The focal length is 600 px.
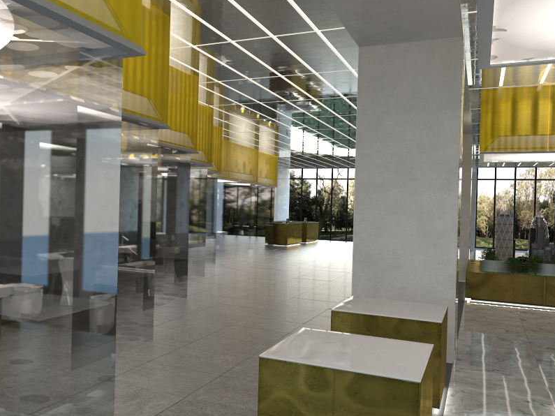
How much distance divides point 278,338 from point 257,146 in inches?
928

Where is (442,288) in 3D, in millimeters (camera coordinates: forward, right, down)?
(10916, 2617, 1336)

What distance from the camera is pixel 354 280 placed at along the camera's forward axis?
1130 centimetres

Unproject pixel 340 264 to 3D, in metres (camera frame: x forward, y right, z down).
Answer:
(28.92, 2.70, 2.57)

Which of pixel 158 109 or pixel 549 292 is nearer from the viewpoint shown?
pixel 158 109

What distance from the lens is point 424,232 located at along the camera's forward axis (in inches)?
433

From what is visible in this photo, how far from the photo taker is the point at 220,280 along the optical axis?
20.0 m

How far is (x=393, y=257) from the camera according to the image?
36.5 feet

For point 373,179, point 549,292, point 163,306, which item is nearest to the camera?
point 373,179

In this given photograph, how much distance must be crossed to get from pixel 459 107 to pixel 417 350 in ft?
19.1

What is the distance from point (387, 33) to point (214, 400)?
6.54 m

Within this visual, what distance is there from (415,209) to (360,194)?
913 mm

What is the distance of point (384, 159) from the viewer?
11182 mm

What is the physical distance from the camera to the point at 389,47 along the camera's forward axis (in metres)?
11.2

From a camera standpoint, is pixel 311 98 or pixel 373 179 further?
pixel 311 98

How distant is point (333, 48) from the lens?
13642mm

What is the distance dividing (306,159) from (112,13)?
125 feet

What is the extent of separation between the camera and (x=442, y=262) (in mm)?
10923

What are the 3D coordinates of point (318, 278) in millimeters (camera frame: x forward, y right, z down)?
(22552, 1369, 2524)

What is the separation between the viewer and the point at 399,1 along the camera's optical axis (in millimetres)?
8950

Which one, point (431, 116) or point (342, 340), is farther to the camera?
point (431, 116)

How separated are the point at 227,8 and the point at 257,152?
82.7ft

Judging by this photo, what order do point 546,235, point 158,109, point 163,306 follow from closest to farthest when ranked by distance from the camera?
point 158,109, point 163,306, point 546,235
